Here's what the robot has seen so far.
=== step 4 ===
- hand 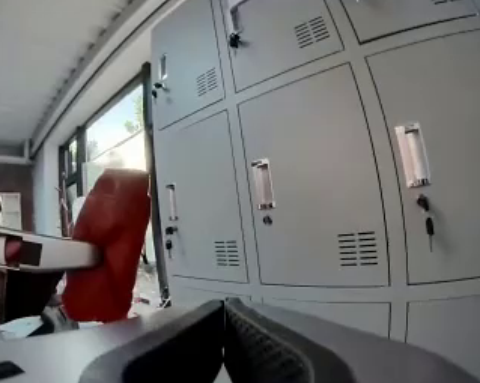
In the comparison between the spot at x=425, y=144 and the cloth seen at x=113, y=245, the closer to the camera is the cloth seen at x=113, y=245.
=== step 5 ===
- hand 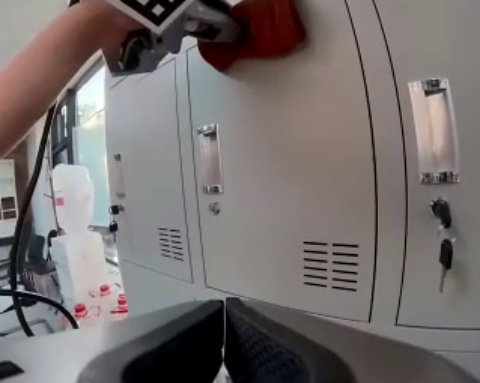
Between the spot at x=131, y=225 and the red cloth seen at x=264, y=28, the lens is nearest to the red cloth seen at x=264, y=28.
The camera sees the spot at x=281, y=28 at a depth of 23 centimeters.
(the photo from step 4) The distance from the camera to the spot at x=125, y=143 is 211 centimeters.
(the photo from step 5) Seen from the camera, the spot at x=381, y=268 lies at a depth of 23 centimeters.
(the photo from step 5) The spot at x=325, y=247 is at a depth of 26 centimeters.
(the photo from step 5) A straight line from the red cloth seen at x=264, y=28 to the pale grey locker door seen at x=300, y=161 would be 17 centimeters long.
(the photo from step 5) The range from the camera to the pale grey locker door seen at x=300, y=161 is 27 centimeters.
